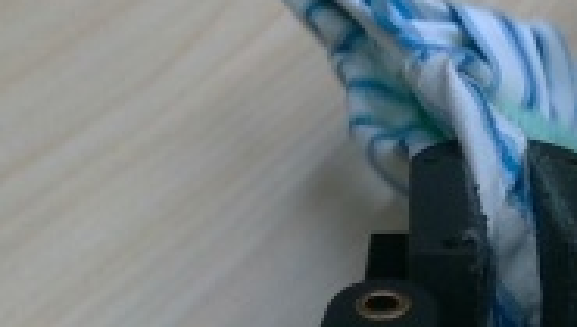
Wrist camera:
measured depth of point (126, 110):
0.251 meters
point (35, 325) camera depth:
0.208 meters
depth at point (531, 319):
0.089 meters
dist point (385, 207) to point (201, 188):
0.059 meters
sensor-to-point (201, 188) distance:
0.229 meters
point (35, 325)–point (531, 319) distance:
0.159 meters
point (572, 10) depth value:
0.262 meters
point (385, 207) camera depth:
0.218 meters
